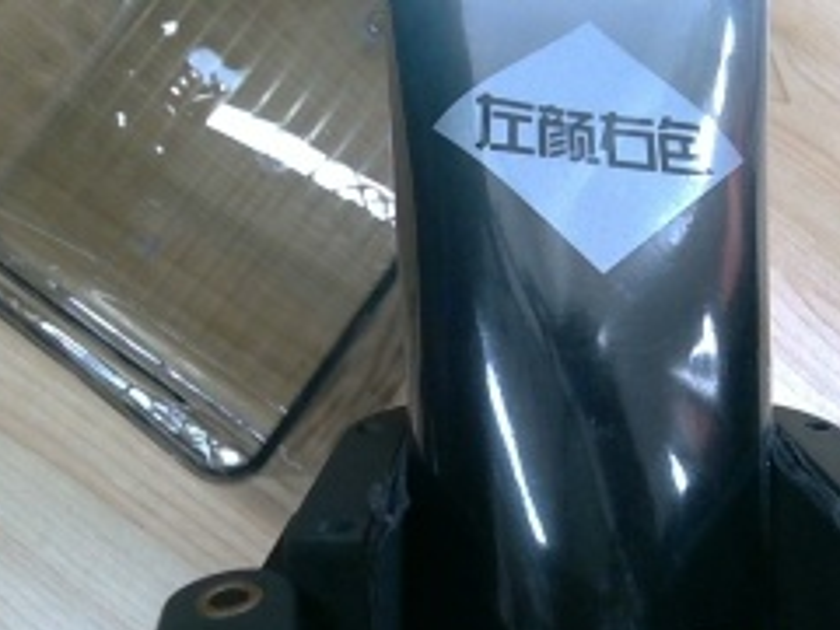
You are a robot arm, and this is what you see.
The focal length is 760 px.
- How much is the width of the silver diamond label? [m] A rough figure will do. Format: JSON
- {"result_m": 0.02}
